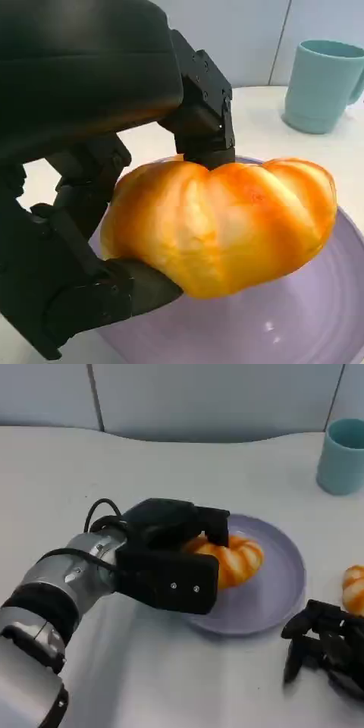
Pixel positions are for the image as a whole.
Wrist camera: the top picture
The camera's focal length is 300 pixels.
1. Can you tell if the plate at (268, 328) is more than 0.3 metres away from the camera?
no
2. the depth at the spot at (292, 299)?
0.194 metres
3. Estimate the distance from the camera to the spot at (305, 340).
0.172 metres
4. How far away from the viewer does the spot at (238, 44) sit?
0.416 metres
